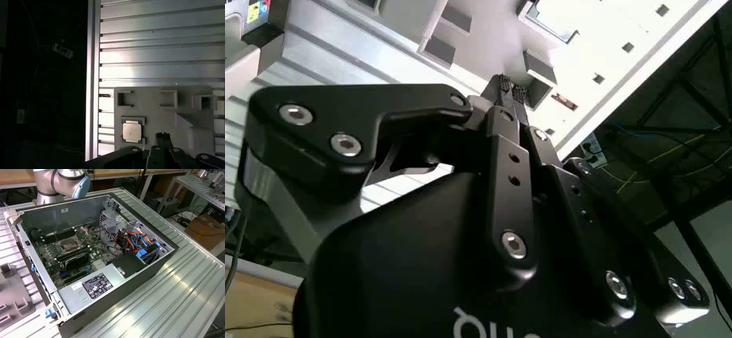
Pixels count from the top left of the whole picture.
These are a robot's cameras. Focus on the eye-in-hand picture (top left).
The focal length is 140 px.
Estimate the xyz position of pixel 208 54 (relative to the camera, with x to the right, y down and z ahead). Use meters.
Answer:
(0.209, -0.070, 0.297)

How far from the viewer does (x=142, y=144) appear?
0.31 m

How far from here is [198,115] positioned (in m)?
0.29

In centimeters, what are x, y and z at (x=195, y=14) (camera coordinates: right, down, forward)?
(18.6, -16.2, 30.6)

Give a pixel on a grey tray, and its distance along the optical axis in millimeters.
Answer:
(154, 110), 316 millimeters

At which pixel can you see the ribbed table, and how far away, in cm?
[158, 53], 32.5 cm

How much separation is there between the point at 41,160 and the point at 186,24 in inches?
57.36

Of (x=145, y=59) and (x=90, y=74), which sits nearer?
(x=145, y=59)

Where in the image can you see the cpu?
[131,132]

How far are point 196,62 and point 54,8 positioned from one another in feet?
4.45

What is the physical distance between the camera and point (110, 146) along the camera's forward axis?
1.134 feet

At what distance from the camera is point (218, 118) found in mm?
288

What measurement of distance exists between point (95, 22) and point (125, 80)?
17.6cm

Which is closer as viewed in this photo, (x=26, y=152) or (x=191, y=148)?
(x=191, y=148)

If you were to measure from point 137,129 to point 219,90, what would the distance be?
0.19m

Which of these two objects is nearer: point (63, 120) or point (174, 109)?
point (174, 109)

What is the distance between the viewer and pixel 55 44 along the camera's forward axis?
1.24 meters

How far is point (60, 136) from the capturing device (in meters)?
1.20

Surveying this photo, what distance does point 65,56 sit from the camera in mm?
1214

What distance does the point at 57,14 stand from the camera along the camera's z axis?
4.089 ft
